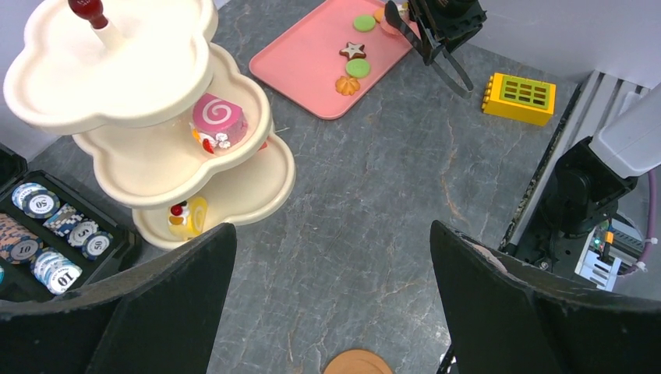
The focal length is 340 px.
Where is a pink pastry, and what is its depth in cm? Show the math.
Pixel: (219, 125)
Endpoints: (192, 116), (243, 137)
Size in pixels = √((243 − 192)² + (137 − 116)²) = 55 px
Actual size ≈ 5.9 cm
Depth = focal length × actual size ÷ size in pixels = 340 × 5.9 ÷ 55 = 36.5 cm
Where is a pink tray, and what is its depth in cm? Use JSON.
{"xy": [299, 64], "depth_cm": 63.0}
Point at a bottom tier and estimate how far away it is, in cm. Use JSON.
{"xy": [246, 191], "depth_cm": 50.9}
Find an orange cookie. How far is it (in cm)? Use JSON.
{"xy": [348, 85], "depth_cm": 58.9}
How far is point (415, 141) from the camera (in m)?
0.54
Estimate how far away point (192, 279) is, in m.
0.10
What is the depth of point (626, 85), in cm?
57.0
